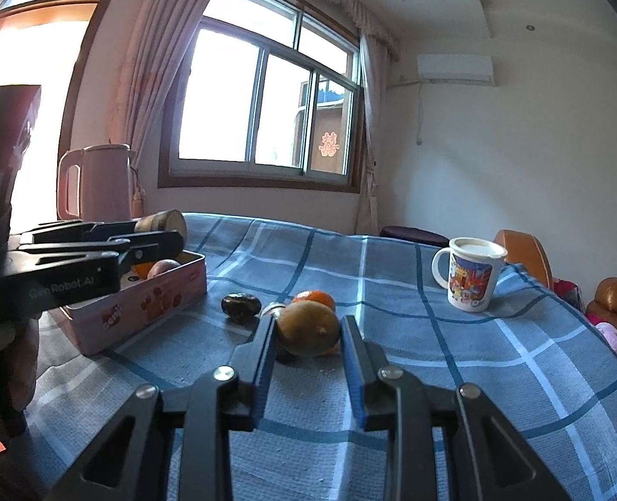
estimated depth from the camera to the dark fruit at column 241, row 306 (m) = 0.267
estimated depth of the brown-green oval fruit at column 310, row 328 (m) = 0.108
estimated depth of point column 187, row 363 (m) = 0.193
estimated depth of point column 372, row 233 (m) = 2.563
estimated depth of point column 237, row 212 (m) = 1.576
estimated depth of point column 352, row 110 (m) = 2.266
